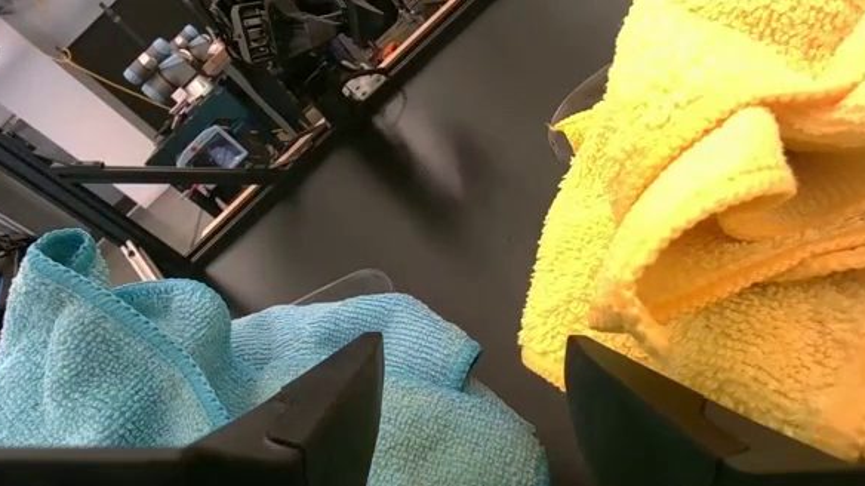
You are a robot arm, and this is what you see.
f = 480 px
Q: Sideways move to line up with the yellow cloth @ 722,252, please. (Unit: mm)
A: To be in line with the yellow cloth @ 722,252, the fingertips should slide 41 mm to the right.
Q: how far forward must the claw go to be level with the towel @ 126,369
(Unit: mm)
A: Ignoring sideways offset, the towel @ 126,369 is ahead of the fingertips along the tool axis by 17 mm.
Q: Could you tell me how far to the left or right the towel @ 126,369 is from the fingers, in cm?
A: Measured sideways from the fingers, the position of the towel @ 126,369 is 9.4 cm to the left.
